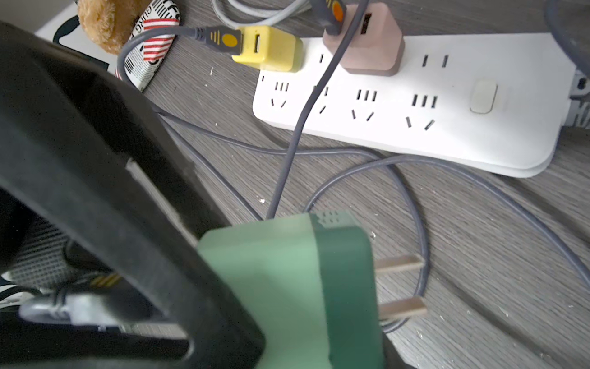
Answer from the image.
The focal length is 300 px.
> Say the depth of point 364,59. Roughly is fine.
Roughly 19 centimeters
> Which is the far one, point 311,53 or point 463,188?
Point 311,53
> For this image, determine the depth of point 477,246. Roughly is fine.
Roughly 20 centimeters
> Point 182,86 or point 321,102: which one is nearer the camera?
Point 321,102
> Next, the distance between point 463,188 and point 364,59. Roughly is fine.
Roughly 11 centimeters
